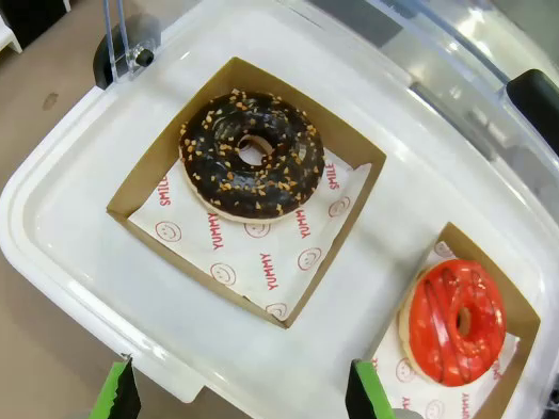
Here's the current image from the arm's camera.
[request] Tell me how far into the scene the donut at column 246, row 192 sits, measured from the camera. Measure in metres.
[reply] 0.222
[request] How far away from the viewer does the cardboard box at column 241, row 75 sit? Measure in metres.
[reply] 0.248
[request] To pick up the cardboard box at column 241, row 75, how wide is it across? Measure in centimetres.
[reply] 13.3
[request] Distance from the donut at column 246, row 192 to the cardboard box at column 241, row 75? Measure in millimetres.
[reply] 94
